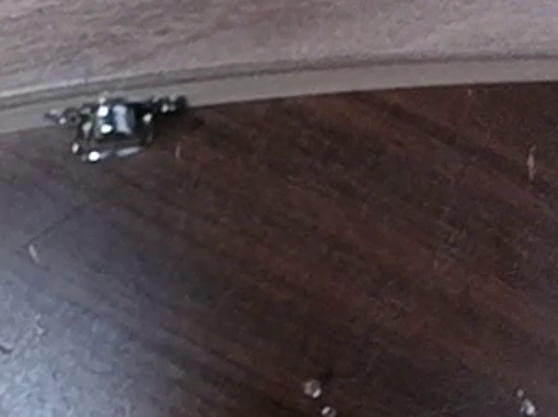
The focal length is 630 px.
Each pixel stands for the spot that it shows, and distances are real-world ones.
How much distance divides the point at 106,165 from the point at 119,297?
26 mm

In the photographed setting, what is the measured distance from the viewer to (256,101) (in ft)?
0.407

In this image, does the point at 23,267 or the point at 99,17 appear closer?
the point at 99,17

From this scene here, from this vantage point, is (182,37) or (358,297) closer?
(182,37)

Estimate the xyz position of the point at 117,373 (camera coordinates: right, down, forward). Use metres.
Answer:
(-0.032, 0.033, 0.121)

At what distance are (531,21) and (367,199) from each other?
0.047 m

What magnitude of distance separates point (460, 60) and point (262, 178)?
0.146 ft

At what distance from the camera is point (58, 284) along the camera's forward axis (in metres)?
0.121

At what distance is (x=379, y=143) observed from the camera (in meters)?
0.125

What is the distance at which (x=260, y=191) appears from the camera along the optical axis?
0.406 feet

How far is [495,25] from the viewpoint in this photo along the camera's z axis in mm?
103

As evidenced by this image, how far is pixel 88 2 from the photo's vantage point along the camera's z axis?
3.86 inches

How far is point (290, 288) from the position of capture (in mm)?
124

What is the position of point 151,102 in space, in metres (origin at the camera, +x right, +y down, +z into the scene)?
(-0.023, -0.019, 0.111)

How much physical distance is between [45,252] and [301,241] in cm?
5.1

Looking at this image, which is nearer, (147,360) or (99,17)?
(99,17)

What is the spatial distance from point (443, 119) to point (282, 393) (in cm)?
6.5

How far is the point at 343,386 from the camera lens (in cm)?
12.4

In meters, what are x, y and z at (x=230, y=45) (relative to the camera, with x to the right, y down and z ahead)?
(-0.008, -0.026, 0.099)

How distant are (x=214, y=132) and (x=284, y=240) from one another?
25 millimetres

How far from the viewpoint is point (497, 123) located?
0.417 feet
